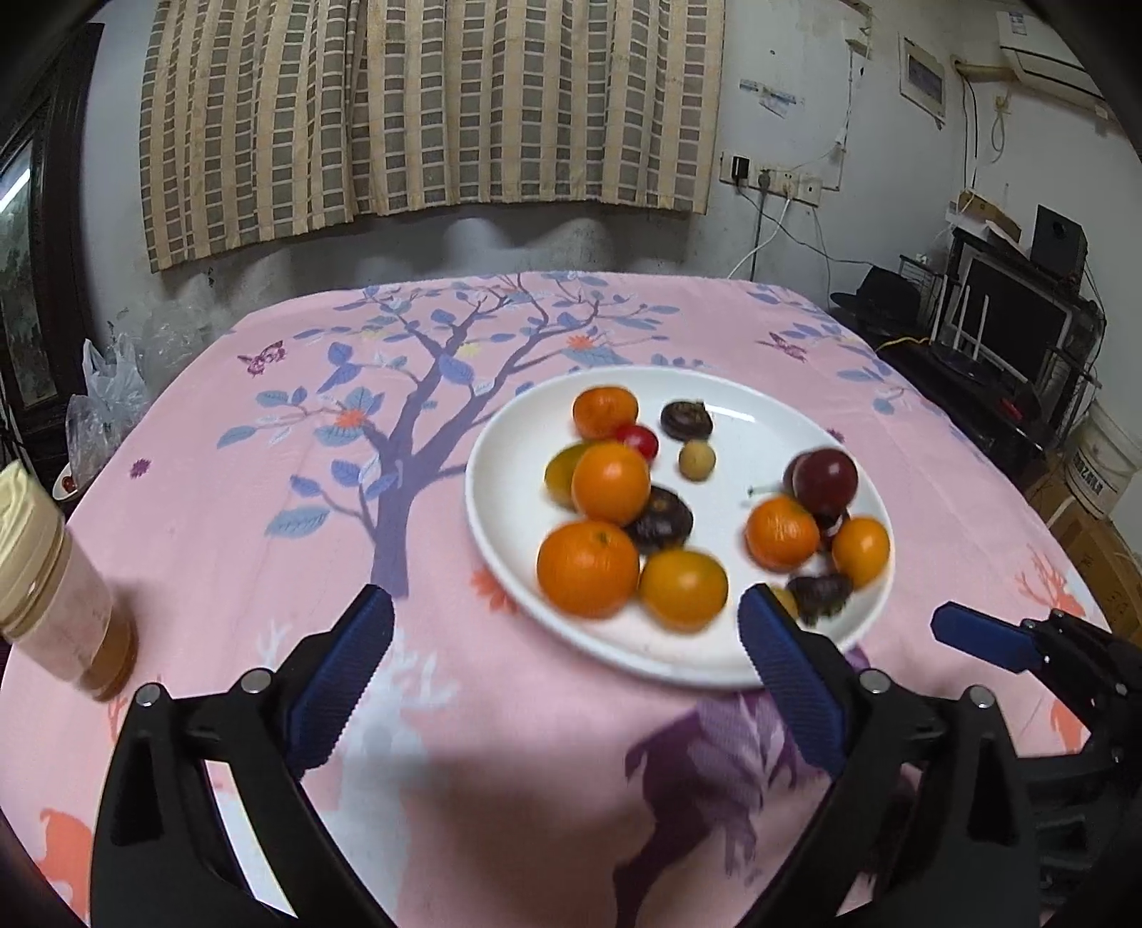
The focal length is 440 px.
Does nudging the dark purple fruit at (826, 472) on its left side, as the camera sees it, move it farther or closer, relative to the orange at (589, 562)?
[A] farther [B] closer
[A] farther
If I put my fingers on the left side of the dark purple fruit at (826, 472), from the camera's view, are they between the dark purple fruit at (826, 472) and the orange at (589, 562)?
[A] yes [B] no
[A] yes
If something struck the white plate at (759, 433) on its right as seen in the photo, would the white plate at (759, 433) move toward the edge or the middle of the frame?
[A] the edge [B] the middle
[B] the middle
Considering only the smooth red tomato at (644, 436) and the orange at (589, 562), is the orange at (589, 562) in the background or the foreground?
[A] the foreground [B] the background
[A] the foreground
